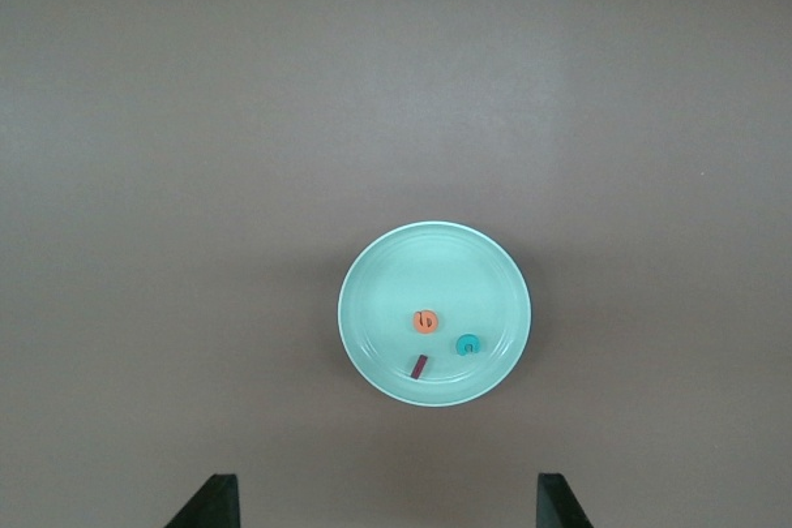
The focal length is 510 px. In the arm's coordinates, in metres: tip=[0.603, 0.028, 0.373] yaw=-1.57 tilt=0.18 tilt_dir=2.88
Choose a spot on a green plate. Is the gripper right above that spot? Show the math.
Green plate: at (445, 269)
Where the gripper would land: (428, 261)
Error right in the picture ≈ 0.018 m
Error up in the picture ≈ -0.008 m
Picture right, in the arm's axes = (cos(yaw), sin(yaw)) = (cos(-1.57), sin(-1.57)) = (0.001, -1.000)
Picture up, in the arm's axes = (-sin(yaw), cos(yaw)) = (1.000, 0.001)
Move = error right * picture right + error up * picture up = 0.018 * (0.001, -1.000) + (-0.008) * (1.000, 0.001) = (-0.008, -0.018) m
Goal = tip + move = (0.603, 0.028) + (-0.008, -0.018) = (0.595, 0.010) m
Length of the move = sqrt((-0.008)^2 + (-0.018)^2) = 0.01970 m
Lined up (within 0.02 m)? 0.01970 < 0.02, so yes
